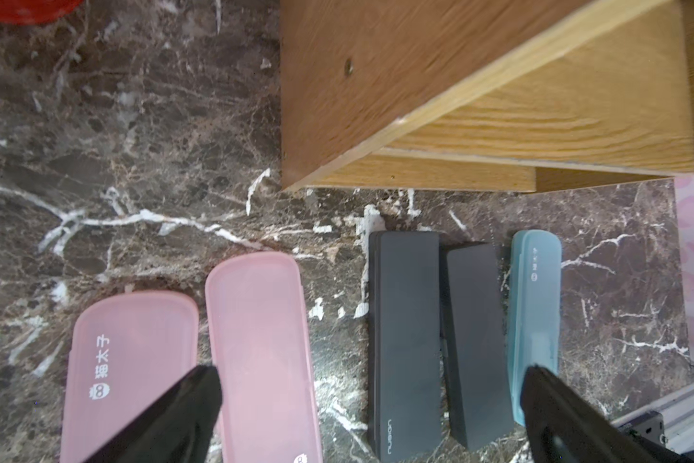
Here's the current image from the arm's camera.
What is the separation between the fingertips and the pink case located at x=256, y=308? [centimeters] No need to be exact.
19 cm from the fingertips.
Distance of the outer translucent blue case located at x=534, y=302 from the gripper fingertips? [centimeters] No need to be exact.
That's about 37 cm.
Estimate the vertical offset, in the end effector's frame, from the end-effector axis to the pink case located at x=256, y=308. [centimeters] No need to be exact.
Shift 10 cm down.
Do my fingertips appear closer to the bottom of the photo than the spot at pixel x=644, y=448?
No.
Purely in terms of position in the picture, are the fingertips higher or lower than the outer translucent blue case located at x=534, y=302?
In the picture, the fingertips appear lower than the outer translucent blue case located at x=534, y=302.
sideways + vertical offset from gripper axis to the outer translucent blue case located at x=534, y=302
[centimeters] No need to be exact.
You'd move 20 cm right and 19 cm down.
